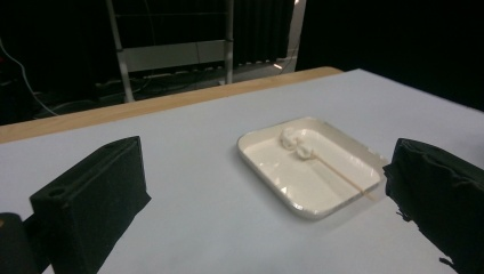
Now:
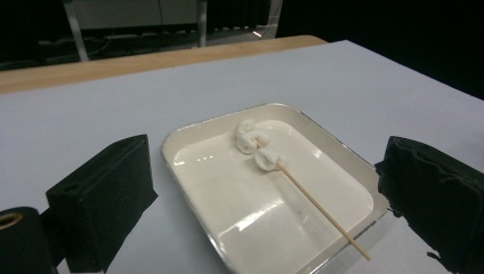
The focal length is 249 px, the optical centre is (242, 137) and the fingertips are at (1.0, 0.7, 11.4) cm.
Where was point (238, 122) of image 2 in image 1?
[282, 130]
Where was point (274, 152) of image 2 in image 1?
[309, 146]
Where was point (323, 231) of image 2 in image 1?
[345, 191]
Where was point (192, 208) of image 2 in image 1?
[262, 176]
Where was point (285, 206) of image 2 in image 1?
[319, 178]
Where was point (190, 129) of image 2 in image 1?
[251, 135]
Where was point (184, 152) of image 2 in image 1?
[248, 149]
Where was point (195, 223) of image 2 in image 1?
[262, 186]
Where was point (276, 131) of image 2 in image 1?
[309, 136]
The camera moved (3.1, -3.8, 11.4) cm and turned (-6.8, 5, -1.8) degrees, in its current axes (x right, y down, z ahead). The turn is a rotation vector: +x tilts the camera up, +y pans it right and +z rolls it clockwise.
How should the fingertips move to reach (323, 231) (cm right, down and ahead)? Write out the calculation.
In image 1: (345, 191)
Lens distortion: small
Without the rotation = (345, 191) rotated by (6.8, -5, 1.8) degrees = (318, 162)
Disparity in y = 162 - 231 = -69 px
Pixels from centre = 162 - 137 = 25 px
Depth = (focal length · move down - pixels from centre · move ahead) / disparity = (249 · (-3.8) - 25 · 11.4) / (-69) = (-946.2 - 285) / (-69) = -1231.2 / (-69) = 17.8 cm
Right of the camera = (x - centre x) · depth / focal length = (323 - 242) · 17.8 / 249 = 5.8 cm
Down from the camera = (y - centre y) · depth / focal length = (231 - 137) · 17.8 / 249 = 6.7 cm
Offset = (right, down, depth) - fingertips = (5.8, 6.7, 17.8) - (1.0, 0.7, 11.4) = (4.8, 6.0, 6.4) cm
Between the fingers? no
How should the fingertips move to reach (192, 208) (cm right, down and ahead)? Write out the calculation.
In image 1: (262, 176)
Lens distortion: small
Without the rotation = (262, 176) rotated by (6.8, -5, 1.8) degrees = (239, 146)
Disparity in y = 146 - 208 = -62 px
Pixels from centre = 146 - 137 = 9 px
Depth = (focal length · move down - pixels from centre · move ahead) / disparity = (249 · (-3.8) - 9 · 11.4) / (-62) = (-946.2 - 102.6) / (-62) = -1048.8 / (-62) = 16.9 cm
Right of the camera = (x - centre x) · depth / focal length = (192 - 242) · 16.9 / 249 = -3.4 cm
Down from the camera = (y - centre y) · depth / focal length = (208 - 137) · 16.9 / 249 = 4.8 cm
Offset = (right, down, depth) - fingertips = (-3.4, 4.8, 16.9) - (1.0, 0.7, 11.4) = (-4.4, 4.1, 5.5) cm
Between the fingers? no
